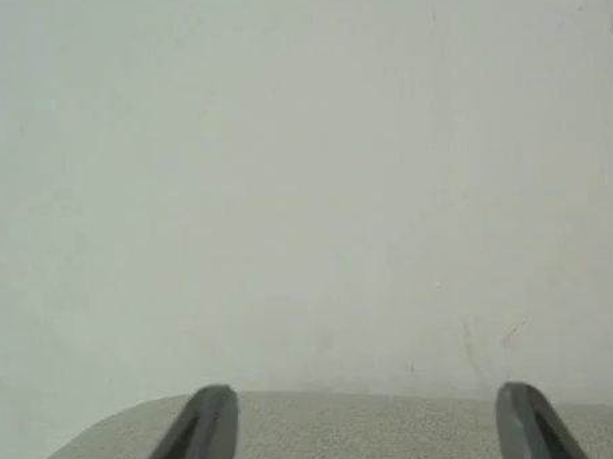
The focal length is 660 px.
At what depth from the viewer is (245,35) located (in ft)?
1.866

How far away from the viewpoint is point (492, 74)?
495 mm

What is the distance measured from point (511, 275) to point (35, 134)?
1.564 ft

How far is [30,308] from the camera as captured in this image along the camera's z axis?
78.3 cm

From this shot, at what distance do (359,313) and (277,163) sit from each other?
0.155 metres

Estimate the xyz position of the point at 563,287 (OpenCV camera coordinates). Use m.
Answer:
(0.211, 0.048, 0.523)

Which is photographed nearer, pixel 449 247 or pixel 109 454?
pixel 109 454

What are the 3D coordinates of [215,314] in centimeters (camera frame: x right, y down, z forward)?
(-9.1, 8.8, 68.0)

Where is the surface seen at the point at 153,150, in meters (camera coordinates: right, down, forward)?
(-0.139, -0.070, 0.643)

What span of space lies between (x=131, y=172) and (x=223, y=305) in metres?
0.154

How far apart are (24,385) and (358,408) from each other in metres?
0.540

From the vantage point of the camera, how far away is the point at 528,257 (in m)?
0.527

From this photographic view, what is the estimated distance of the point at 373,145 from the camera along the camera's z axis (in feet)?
1.813

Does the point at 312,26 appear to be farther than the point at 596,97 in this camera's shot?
Yes

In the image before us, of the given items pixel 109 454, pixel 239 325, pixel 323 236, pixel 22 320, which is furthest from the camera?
pixel 22 320

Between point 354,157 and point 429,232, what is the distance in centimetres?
8.9

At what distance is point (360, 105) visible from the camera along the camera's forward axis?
0.546 metres

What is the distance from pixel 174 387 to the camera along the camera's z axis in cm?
73.6

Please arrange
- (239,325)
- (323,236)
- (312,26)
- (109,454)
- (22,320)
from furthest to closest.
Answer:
(22,320), (239,325), (323,236), (312,26), (109,454)

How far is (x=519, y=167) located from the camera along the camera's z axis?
0.507 metres

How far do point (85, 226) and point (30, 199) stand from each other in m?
0.067

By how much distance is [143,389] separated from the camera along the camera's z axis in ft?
2.481

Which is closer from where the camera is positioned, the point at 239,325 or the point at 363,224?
the point at 363,224
